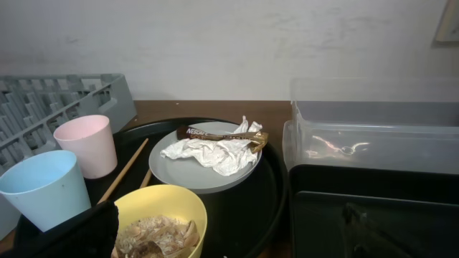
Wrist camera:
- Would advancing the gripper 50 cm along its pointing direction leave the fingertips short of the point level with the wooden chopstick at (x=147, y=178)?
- no
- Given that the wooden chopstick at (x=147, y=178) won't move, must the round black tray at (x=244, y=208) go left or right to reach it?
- left
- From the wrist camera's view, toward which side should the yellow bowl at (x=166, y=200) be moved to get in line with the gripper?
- right
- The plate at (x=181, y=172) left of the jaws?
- yes
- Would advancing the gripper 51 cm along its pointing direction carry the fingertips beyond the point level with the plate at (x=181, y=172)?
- yes
